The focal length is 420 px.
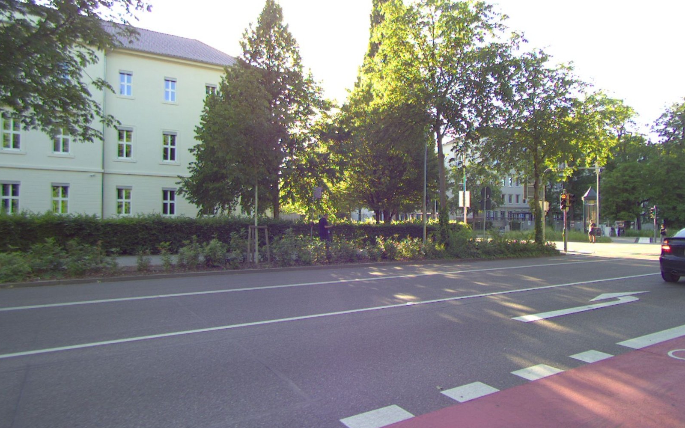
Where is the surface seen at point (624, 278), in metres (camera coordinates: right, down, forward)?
(6.84, 1.50, 10.41)

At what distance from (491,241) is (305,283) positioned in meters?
13.0

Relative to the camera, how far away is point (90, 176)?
2836 cm

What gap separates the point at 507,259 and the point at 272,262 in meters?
9.06

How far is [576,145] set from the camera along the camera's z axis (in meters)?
20.8

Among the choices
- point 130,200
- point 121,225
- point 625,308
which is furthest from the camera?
point 130,200

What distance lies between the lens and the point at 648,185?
5405cm

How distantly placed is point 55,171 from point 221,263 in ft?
68.9

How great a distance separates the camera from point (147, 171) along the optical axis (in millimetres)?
30489

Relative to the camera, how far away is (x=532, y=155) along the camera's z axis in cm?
2199

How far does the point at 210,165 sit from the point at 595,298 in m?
17.9

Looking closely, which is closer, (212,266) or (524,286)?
(524,286)

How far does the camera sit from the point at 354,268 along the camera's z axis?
1289 centimetres

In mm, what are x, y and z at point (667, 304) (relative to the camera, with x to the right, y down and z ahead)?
(5751, 1535, 7614)

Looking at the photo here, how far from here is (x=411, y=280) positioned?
33.6 ft

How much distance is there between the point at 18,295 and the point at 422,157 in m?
20.4

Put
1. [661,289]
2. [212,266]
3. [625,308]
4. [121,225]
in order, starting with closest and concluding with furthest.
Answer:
[625,308]
[661,289]
[212,266]
[121,225]

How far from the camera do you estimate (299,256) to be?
14360 mm

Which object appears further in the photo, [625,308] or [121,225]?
[121,225]

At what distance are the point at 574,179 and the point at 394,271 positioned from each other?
69.4 metres

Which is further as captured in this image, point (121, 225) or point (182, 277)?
point (121, 225)

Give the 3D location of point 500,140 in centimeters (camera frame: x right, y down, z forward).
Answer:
(777, -351, 2097)

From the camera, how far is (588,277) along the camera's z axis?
1055cm
